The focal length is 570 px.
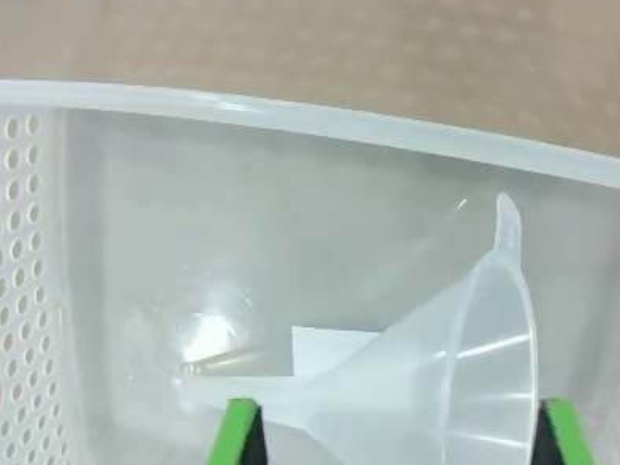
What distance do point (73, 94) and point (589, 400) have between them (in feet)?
0.677

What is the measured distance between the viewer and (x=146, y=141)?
212 millimetres

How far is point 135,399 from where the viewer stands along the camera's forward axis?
247 millimetres

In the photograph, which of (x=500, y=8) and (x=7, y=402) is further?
(x=7, y=402)

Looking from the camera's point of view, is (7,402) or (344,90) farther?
(7,402)

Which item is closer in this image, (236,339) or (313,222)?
(313,222)

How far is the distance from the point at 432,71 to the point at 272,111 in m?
0.080

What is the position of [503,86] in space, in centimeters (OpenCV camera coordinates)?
(6.2, -4.9, 17.7)

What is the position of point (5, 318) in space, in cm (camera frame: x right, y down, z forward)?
(-12.4, 3.2, 20.8)

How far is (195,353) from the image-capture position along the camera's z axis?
0.764 ft

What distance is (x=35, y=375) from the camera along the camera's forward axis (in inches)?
9.09

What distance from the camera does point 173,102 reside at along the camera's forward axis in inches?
5.00

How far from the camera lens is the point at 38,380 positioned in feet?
0.762

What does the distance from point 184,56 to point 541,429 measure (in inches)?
6.64

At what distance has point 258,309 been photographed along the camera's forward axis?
220 millimetres

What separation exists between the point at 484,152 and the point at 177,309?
15.2cm

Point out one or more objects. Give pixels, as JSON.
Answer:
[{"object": "clear funnel", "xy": [465, 389]}]

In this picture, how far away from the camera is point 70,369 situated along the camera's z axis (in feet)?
0.826
